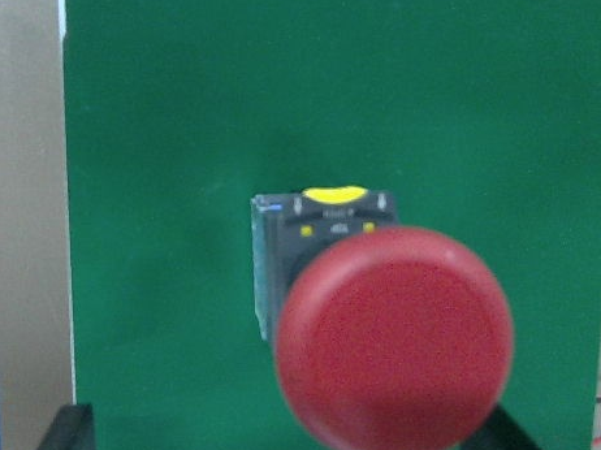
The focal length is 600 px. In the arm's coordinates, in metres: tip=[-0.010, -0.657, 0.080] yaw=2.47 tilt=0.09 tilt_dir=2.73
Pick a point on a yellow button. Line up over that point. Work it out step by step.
Yellow button: at (323, 195)
Going straight down, the gripper lands at: (267, 398)
Offset right in the picture: about 0.011 m
Offset up in the picture: about 0.059 m
Picture right, in the arm's axes = (cos(yaw), sin(yaw)) = (cos(2.47), sin(2.47)) = (-0.783, 0.622)
Picture up, in the arm's axes = (-sin(yaw), cos(yaw)) = (-0.622, -0.783)
Move = offset right * picture right + offset up * picture up = 0.011 * (-0.783, 0.622) + 0.059 * (-0.622, -0.783) = (-0.045, -0.039) m
Target = tip + move = (-0.010, -0.657) + (-0.045, -0.039) = (-0.055, -0.696) m
Distance to move = sqrt((-0.045)^2 + (-0.039)^2) = 0.060 m
Already lined up (within 0.02 m)? 0.060 >= 0.02, so no
